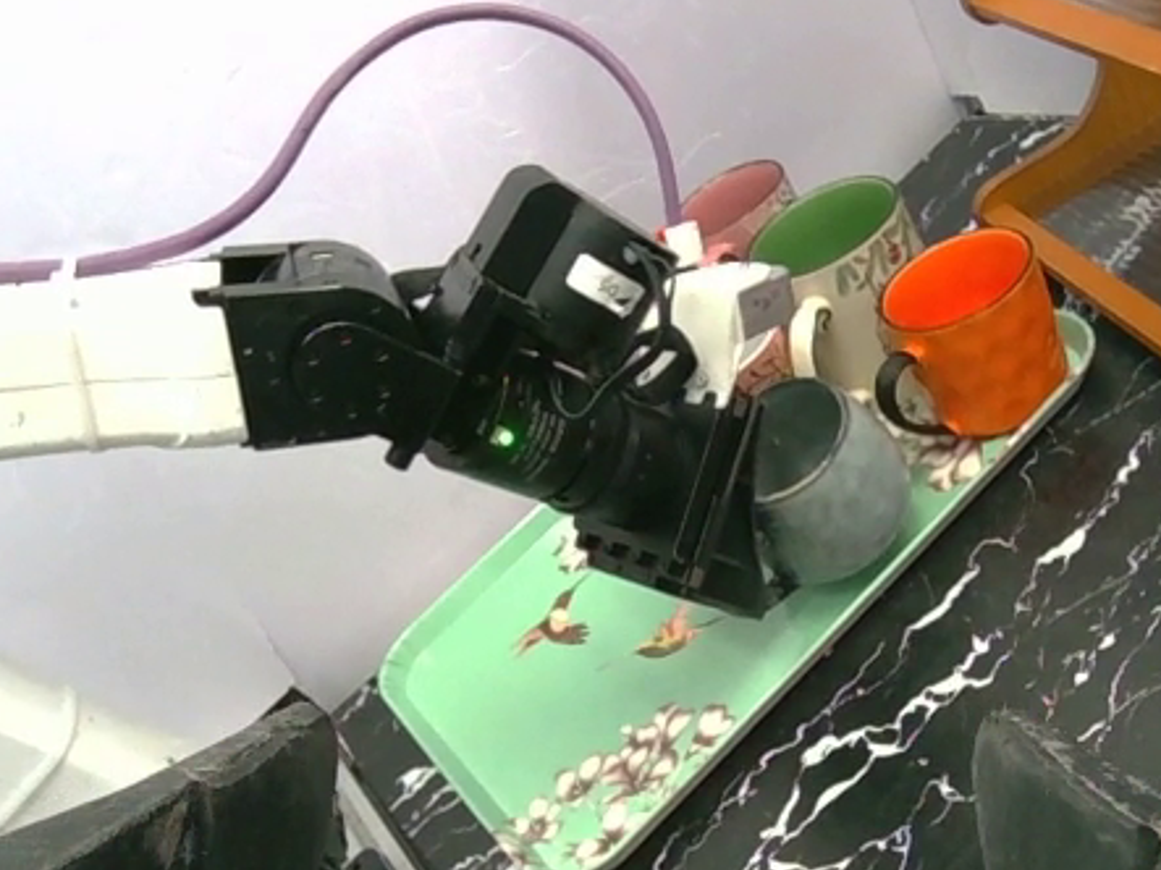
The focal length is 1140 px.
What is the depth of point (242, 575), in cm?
79.3
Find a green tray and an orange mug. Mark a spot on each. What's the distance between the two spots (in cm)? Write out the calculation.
Green tray: pixel (572, 685), depth ≈ 69.0 cm
Orange mug: pixel (965, 310), depth ≈ 63.1 cm
Offset in the image plane ≈ 31.0 cm
Depth offset = 69.0 − 63.1 = 5.9 cm
Total distance = √(offset in the image plane² + depth offset²) = √(31.0² + 5.9²) = 31.6 cm
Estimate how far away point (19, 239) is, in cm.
65.5
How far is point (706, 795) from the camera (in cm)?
58.5
